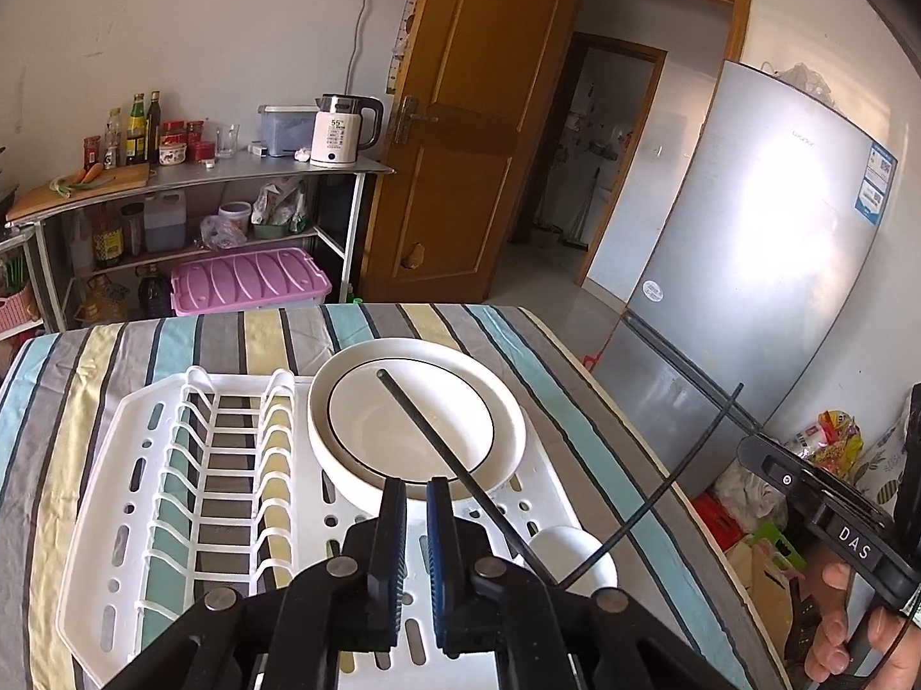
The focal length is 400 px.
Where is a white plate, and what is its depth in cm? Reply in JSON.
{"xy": [369, 423], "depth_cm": 28.2}
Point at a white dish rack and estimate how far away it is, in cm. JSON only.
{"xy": [209, 489], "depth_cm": 26.2}
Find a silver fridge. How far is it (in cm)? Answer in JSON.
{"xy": [750, 290], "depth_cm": 62.8}
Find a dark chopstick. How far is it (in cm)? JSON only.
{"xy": [519, 544], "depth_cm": 20.0}
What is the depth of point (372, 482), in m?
0.222
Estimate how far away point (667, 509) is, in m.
0.350
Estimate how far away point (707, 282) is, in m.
0.718
